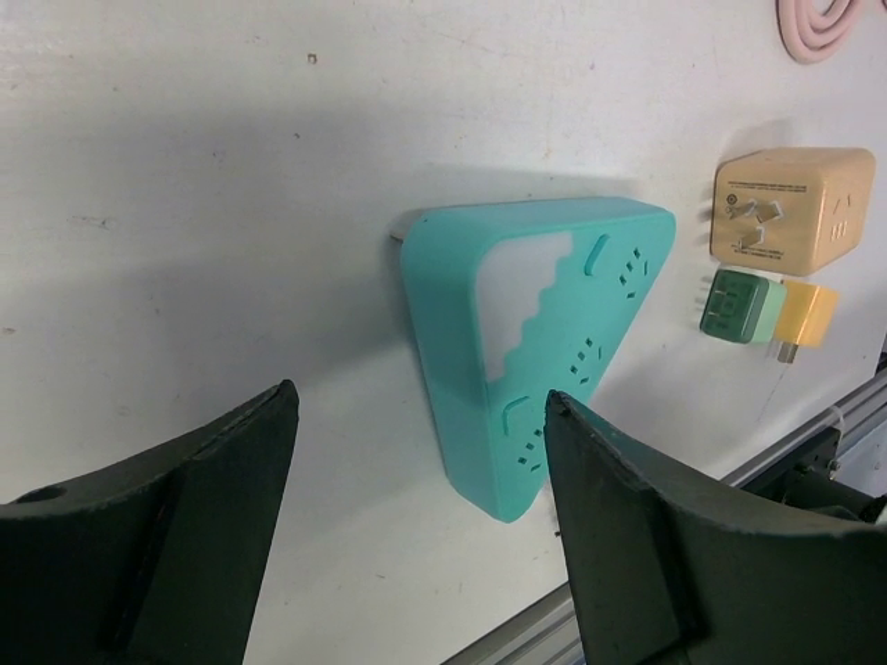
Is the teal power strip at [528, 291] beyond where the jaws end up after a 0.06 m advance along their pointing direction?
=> No.
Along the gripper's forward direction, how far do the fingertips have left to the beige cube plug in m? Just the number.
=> 0.144
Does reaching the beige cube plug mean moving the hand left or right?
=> right
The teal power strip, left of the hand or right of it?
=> right
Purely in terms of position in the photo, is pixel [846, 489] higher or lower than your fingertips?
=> Lower.
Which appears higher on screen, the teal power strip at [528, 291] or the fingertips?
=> The teal power strip at [528, 291].
